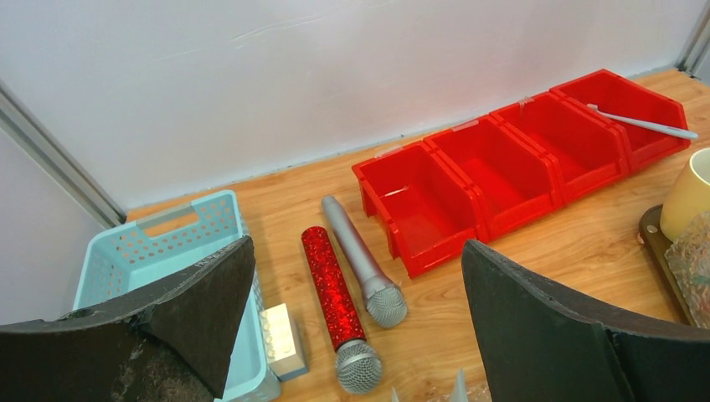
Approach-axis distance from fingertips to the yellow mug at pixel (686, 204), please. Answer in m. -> 0.170 metres
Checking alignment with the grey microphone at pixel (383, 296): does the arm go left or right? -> right
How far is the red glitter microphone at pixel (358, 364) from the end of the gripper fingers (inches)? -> 10.5 inches
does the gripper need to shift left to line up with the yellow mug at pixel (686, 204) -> no
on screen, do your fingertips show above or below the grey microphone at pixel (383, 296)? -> above
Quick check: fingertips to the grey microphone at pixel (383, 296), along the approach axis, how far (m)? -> 0.102 metres
